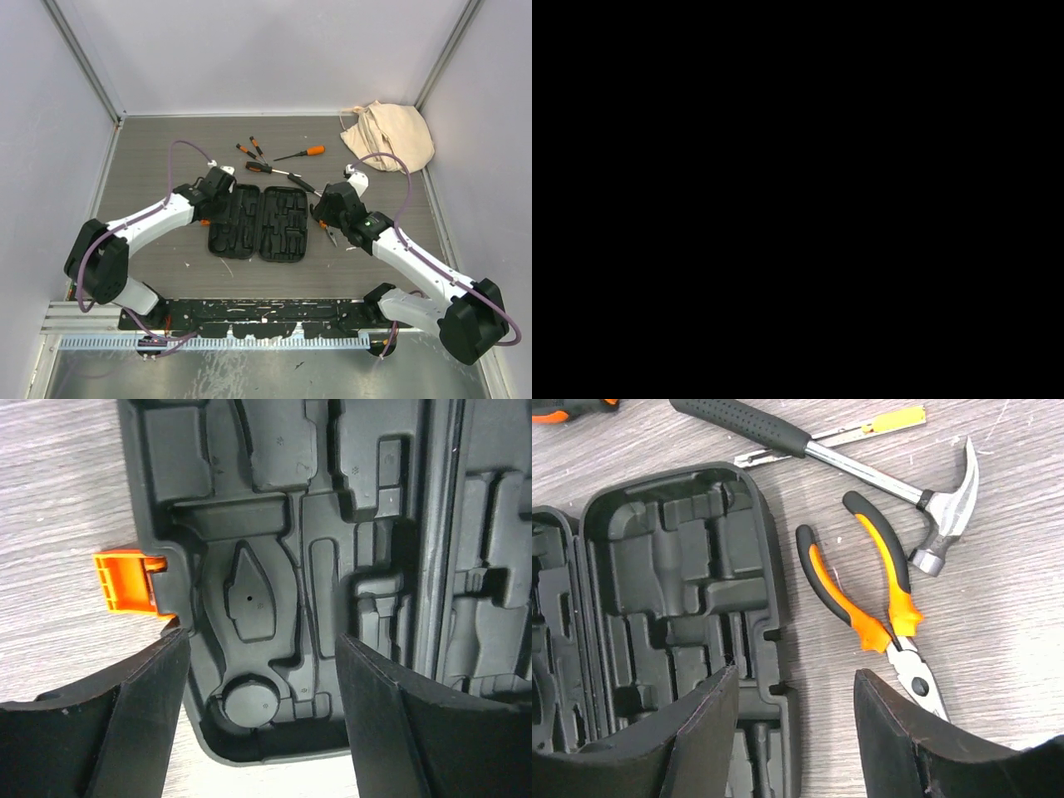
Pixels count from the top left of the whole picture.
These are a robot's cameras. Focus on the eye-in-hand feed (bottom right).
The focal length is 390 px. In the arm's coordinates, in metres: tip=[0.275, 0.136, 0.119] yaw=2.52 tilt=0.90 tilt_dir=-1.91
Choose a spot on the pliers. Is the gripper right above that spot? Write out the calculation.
Pliers: pixel (900, 601)
Spot straight below the gripper: (854, 653)
Error right in the picture ~ 0.030 m
Error up in the picture ~ 0.032 m
Picture right, in the arm's axes = (cos(yaw), sin(yaw)) = (cos(2.52), sin(2.52)) = (-0.813, 0.582)
Picture up, in the arm's axes = (-sin(yaw), cos(yaw)) = (-0.582, -0.813)
Move = error right * picture right + error up * picture up = 0.030 * (-0.813, 0.582) + 0.032 * (-0.582, -0.813) = (-0.043, -0.009) m
New position = tip + move = (0.275, 0.136) + (-0.043, -0.009) = (0.232, 0.127) m
Length of the move = sqrt((-0.043)**2 + (-0.009)**2) = 0.044 m
Lined up (within 0.02 m)? 0.044 >= 0.02, so no
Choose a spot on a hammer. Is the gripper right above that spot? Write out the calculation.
Hammer: pixel (816, 451)
Spot straight below the gripper: (854, 653)
Error right in the picture ~ -0.019 m
Error up in the picture ~ 0.123 m
Picture right, in the arm's axes = (cos(yaw), sin(yaw)) = (cos(2.52), sin(2.52)) = (-0.813, 0.582)
Picture up, in the arm's axes = (-sin(yaw), cos(yaw)) = (-0.582, -0.813)
Move = error right * picture right + error up * picture up = -0.019 * (-0.813, 0.582) + 0.123 * (-0.582, -0.813) = (-0.056, -0.111) m
New position = tip + move = (0.275, 0.136) + (-0.056, -0.111) = (0.219, 0.025) m
Length of the move = sqrt((-0.056)**2 + (-0.111)**2) = 0.124 m
Lined up (within 0.02 m)? 0.124 >= 0.02, so no
